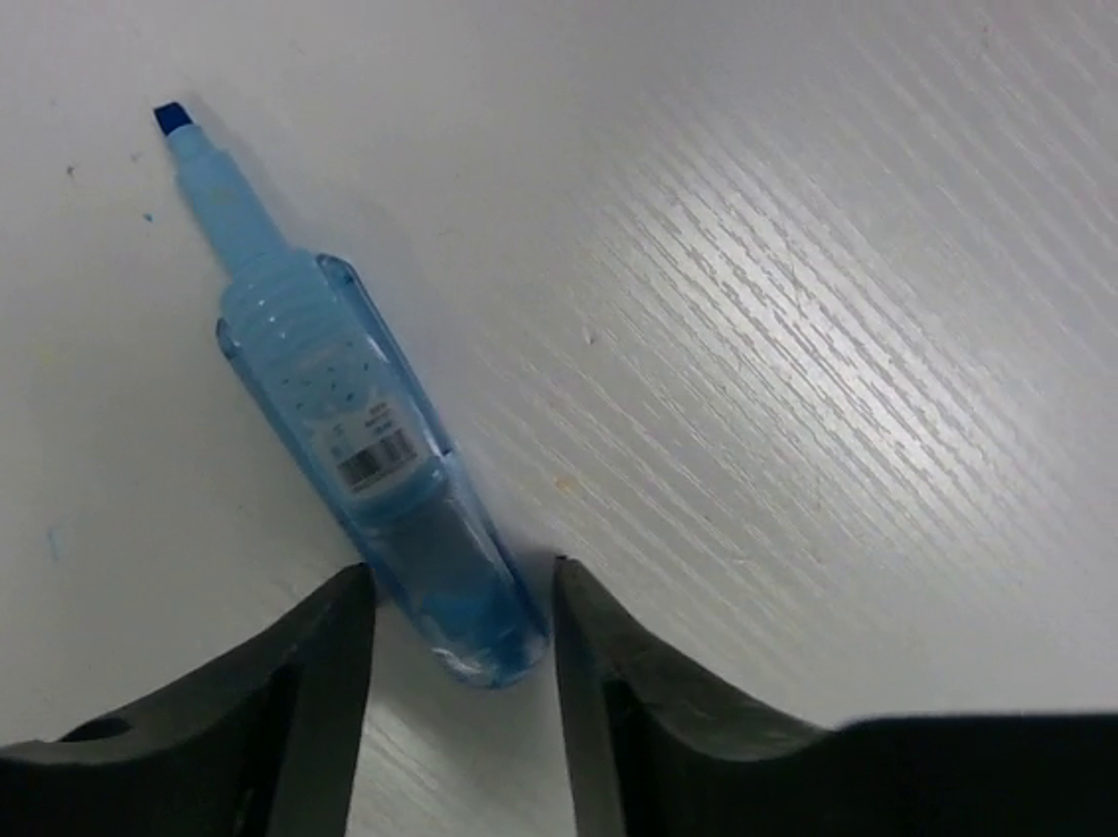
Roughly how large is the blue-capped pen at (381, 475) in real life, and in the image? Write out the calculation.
Actual span ≈ 12.1 cm
Edges: (171, 103), (500, 686)
Span in the image = √((500 - 171)² + (686 - 103)²) = 669 px
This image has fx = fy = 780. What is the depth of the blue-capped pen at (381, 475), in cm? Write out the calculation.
Depth = focal length · actual span / span in the image = 780 · 12.1 / 669 = 14.1 cm
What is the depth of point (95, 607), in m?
0.155
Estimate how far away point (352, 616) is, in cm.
12.5
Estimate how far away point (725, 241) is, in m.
0.141
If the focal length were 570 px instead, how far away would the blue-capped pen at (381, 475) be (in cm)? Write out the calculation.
Depth = focal length · actual span / span in the image = 570 · 12.1 / 669 = 10.3 cm
